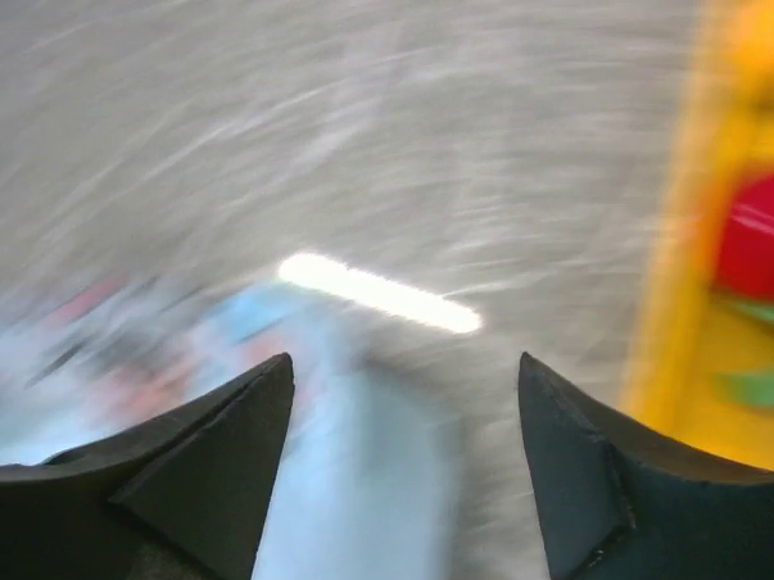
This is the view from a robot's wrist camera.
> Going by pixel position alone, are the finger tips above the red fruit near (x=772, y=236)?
no
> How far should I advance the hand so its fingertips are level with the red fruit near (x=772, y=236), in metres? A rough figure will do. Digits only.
0.11
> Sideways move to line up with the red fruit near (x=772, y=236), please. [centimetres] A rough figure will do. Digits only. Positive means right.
18
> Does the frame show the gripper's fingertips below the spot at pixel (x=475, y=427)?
no
